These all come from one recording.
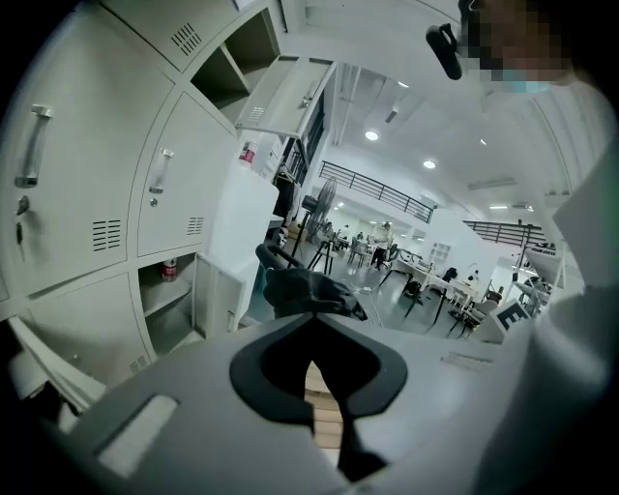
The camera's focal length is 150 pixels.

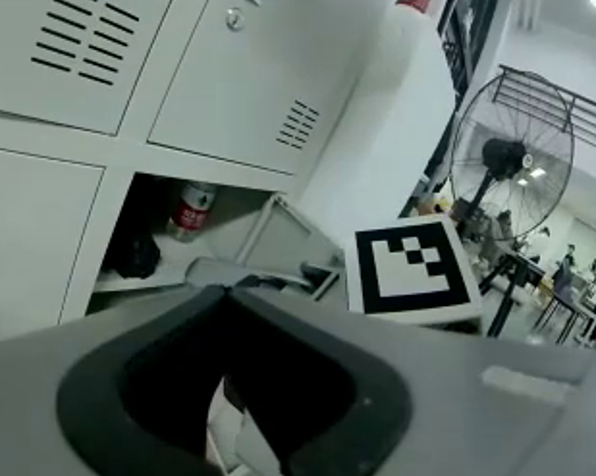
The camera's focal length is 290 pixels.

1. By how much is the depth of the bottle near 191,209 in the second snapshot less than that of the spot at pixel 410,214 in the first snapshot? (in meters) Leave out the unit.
4.26
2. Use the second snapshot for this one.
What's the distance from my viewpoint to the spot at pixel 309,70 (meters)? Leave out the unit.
0.32
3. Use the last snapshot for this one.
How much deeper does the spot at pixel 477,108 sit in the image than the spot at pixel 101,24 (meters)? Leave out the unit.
4.41
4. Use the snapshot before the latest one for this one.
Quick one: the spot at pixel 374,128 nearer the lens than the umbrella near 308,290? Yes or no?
no
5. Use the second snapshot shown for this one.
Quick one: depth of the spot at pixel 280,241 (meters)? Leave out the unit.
0.44
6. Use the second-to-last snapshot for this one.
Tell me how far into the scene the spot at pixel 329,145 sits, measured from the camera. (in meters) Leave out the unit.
5.15
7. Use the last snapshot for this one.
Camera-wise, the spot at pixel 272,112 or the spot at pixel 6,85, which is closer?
spot at pixel 6,85
